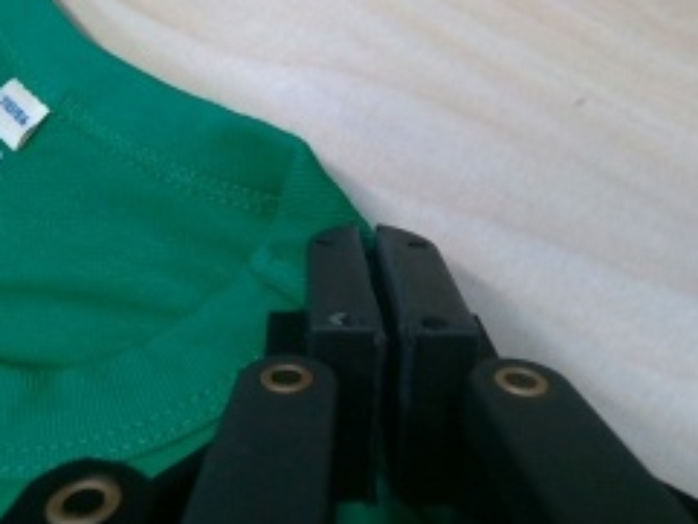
**Quick check: how far is pixel (369, 160) from pixel (160, 369) (cm)? Leave out the unit.**
5.9

**Any idea how far pixel (320, 24) is from pixel (473, 91) (cm)? Leave out the unit.**
3.8

**Determine the distance from pixel (62, 372) to pixel (311, 108). Measure in cm. Leave out the unit.**
7.1

**distance from camera to pixel (349, 59) (cm)? Leave out the unit.**
13.5

**Relative to the camera, is pixel (62, 372) farther off than pixel (311, 108)? Answer yes or no.**
no

**Which of these is closer to the viewer: pixel (473, 91) or pixel (160, 369)?**
pixel (160, 369)

**camera to pixel (320, 24) distance pls
Measure in cm. Leave out the unit.**
13.8

